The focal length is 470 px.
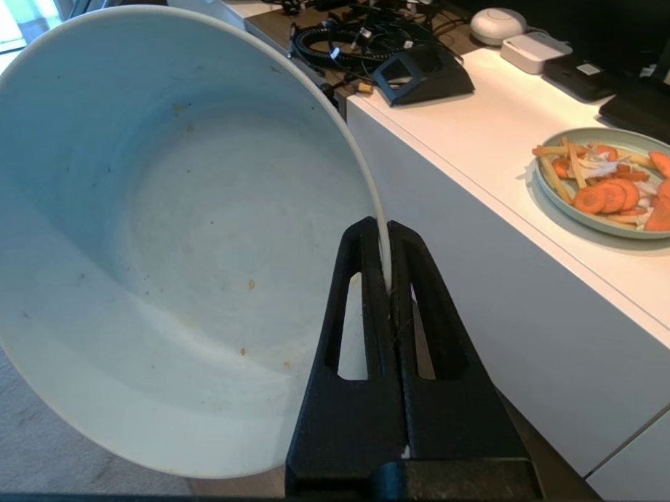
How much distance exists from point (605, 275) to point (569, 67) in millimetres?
429

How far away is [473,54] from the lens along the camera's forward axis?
32.46 inches

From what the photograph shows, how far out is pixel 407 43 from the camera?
0.78m

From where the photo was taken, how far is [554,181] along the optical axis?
1.851ft

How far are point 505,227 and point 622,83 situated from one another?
385 millimetres

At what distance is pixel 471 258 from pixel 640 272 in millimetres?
205

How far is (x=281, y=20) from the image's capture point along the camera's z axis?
3.113 feet

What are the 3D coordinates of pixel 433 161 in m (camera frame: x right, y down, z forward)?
(0.132, -0.120, 0.623)

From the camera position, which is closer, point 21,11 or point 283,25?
point 283,25

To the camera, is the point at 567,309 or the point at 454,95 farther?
the point at 454,95

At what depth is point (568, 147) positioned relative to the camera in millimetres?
587

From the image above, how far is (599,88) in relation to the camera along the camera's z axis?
0.71m

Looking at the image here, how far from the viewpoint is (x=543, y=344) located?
0.58 m

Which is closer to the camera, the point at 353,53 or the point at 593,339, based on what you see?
the point at 593,339

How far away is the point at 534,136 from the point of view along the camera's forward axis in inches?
25.89

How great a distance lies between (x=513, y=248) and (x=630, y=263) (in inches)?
4.78

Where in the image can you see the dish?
(167, 234)

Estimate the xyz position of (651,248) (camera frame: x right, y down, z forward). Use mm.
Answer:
(348, -2, 504)
